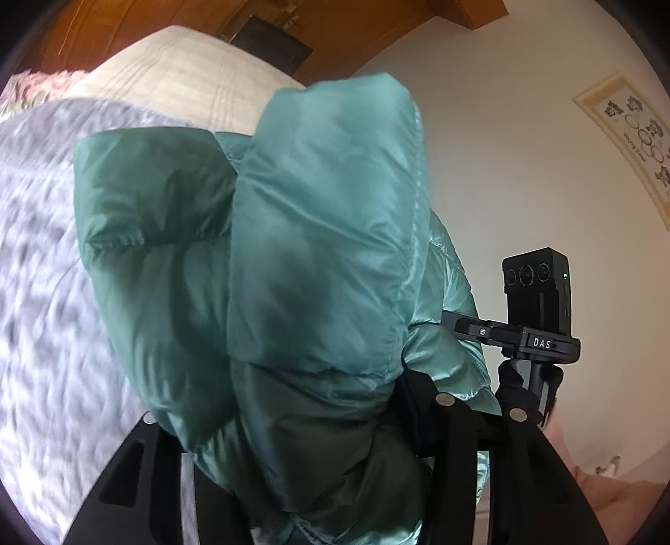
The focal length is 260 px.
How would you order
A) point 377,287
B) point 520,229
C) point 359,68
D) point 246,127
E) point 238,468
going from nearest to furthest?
point 238,468 < point 377,287 < point 246,127 < point 520,229 < point 359,68

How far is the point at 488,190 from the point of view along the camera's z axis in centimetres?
100.9

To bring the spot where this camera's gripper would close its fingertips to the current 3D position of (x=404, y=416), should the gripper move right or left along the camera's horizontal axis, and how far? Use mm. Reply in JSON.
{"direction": "right", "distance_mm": 22}

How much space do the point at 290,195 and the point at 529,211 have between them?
120.7cm

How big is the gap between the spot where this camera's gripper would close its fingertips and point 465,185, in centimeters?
128.7

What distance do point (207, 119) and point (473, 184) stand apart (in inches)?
47.15

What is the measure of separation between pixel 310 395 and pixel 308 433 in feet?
0.036

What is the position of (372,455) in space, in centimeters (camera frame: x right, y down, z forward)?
(1.1, 4.9, 6.2)

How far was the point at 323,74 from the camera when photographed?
76.74 inches

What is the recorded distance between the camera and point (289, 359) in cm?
7.1

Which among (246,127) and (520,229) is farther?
(520,229)

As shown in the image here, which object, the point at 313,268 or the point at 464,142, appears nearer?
the point at 313,268

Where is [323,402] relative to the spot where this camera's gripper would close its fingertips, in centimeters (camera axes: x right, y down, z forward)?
(-0.3, -0.1, -6.2)

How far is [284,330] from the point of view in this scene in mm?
72

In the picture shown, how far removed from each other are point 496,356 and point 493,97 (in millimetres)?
1406

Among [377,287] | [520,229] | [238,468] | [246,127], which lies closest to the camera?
[238,468]

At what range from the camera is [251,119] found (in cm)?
38.8

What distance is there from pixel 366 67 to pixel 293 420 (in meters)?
2.731

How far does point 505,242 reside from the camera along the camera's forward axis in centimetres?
93.5

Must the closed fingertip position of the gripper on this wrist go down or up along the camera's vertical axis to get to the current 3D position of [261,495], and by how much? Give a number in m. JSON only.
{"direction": "down", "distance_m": 0.022}

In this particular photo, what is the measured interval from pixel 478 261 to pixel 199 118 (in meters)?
1.135

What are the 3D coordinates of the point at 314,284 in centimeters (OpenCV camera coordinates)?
(-0.6, 0.0, 7.4)

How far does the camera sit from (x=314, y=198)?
77 millimetres

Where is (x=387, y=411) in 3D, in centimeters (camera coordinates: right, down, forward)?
(1.8, 4.3, 7.9)

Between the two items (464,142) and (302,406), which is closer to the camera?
(302,406)

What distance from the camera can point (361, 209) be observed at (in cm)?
7.6

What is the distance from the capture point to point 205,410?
0.063 metres
